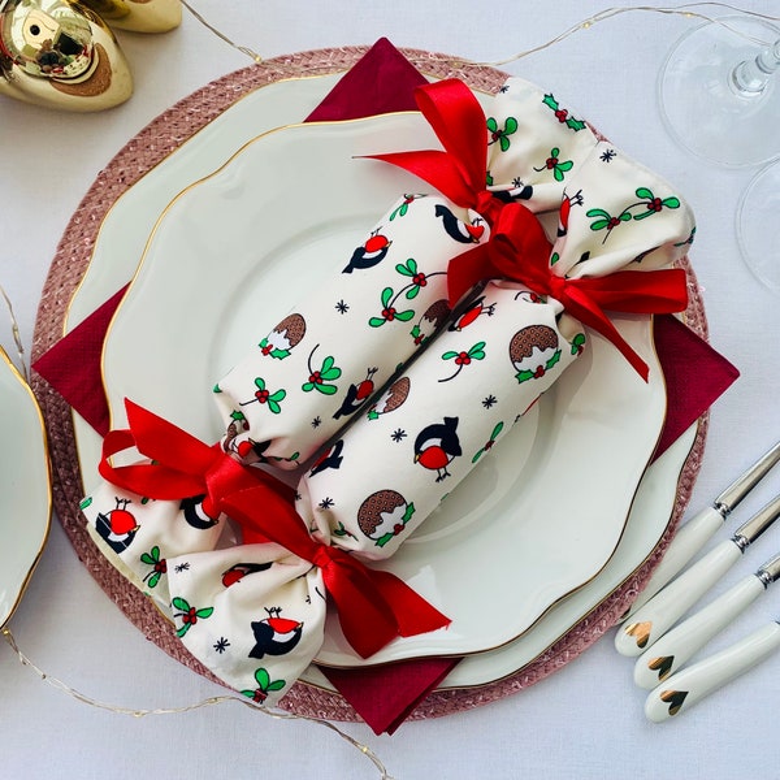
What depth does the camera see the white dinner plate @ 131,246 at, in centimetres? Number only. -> 65.6
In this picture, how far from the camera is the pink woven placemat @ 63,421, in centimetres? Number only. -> 66.0
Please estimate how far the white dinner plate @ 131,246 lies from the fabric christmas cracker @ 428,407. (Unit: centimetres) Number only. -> 17.0
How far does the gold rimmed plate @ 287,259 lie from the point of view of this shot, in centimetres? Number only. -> 66.6
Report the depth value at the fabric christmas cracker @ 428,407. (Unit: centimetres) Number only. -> 60.0
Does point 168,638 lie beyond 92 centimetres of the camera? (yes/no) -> No.
